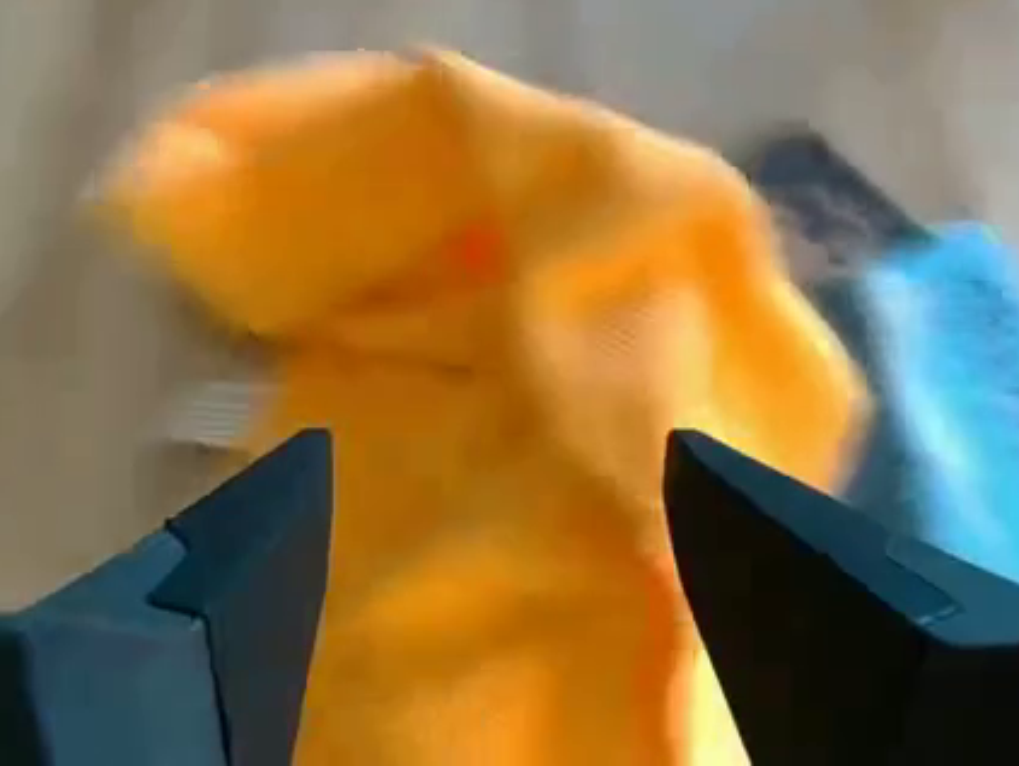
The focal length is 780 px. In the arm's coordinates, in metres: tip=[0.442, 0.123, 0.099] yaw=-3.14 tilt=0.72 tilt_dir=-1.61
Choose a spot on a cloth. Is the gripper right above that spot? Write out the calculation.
Cloth: pixel (479, 356)
Where the gripper would land: (484, 513)
Gap right in the image ≈ 0.000 m
Gap up in the image ≈ 0.036 m
Image right, in the arm's axes = (cos(yaw), sin(yaw)) = (cos(-3.14), sin(-3.14)) = (-1.000, -0.002)
Image up, in the arm's axes = (-sin(yaw), cos(yaw)) = (0.002, -1.000)
Move = gap right × image right + gap up × image up = 0.000 × (-1.000, -0.002) + 0.036 × (0.002, -1.000) = (0.000, -0.036) m
Goal = tip + move = (0.442, 0.123) + (0.000, -0.036) = (0.442, 0.087) m
Distance to move = √(0.000² + (-0.036)²) = 0.036 m
Lined up (within 0.02 m)? 0.036 ≥ 0.02, so no
